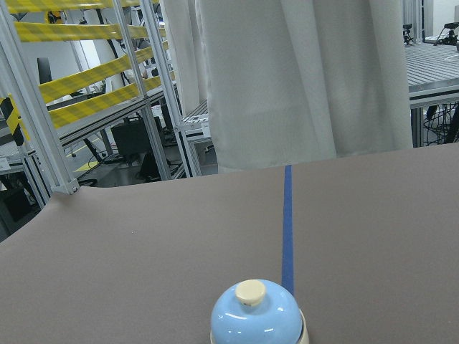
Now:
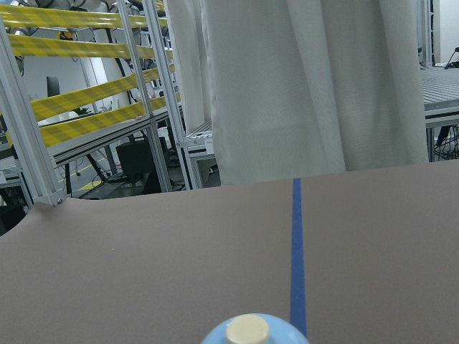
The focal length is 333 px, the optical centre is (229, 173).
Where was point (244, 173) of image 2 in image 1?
[240, 154]
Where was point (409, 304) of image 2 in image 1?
[371, 270]
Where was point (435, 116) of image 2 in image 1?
[419, 97]
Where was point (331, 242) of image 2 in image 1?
[315, 222]
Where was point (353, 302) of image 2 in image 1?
[330, 270]
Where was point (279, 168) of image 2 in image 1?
[273, 149]
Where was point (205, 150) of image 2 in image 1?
[202, 133]
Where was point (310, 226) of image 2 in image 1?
[299, 209]
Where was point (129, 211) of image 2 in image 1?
[140, 198]
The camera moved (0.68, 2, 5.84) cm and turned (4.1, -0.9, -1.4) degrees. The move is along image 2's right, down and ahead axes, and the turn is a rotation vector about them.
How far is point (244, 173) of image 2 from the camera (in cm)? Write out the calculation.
Match in image 1: (240, 154)
Lens distortion: small
Without the rotation = (240, 154) rotated by (-4.1, 0.9, 1.4) degrees = (245, 178)
Parallax in y = 178 - 173 = 5 px, too small to triangulate
Depth by eye ~ 107.3 cm
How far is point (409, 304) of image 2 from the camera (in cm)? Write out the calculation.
Match in image 1: (371, 270)
Lens distortion: small
Without the rotation = (371, 270) rotated by (-4.1, 0.9, 1.4) degrees = (378, 301)
Parallax in x = 378 - 409 = -31 px
Pixels from centre = 378 - 229 = 149 px
Depth = (focal length * move right - pixels from centre * move ahead) / parallax = (333 * 0.68 - 149 * 5.84) / (-31) = (226.44 - 870.16) / (-31) = -643.72 / (-31) = 20.8 cm
